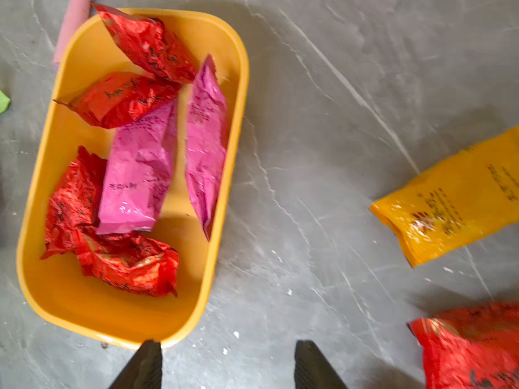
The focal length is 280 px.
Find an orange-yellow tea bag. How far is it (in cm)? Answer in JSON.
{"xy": [495, 183], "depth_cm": 19.7}
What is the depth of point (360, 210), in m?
0.246
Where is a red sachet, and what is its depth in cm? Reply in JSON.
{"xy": [495, 347], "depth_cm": 19.3}
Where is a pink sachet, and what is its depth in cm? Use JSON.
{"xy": [137, 180], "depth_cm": 23.8}
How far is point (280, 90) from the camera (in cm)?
27.0
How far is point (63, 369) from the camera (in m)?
0.282
